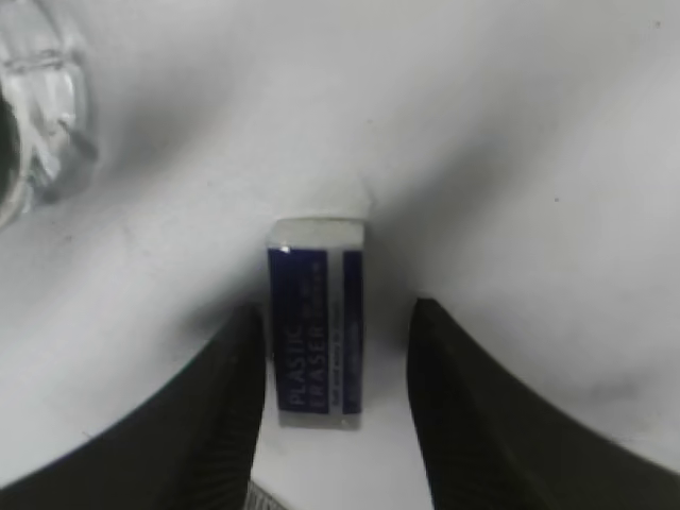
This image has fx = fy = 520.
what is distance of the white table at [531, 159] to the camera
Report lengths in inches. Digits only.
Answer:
4.1
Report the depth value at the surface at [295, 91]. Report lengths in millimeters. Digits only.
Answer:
101
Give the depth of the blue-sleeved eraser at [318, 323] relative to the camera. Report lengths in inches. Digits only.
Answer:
4.4
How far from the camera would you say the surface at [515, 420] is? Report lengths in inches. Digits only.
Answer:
2.9
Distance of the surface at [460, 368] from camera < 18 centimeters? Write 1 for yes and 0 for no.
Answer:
1
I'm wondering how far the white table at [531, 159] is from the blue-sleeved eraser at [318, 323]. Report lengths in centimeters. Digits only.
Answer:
5.5
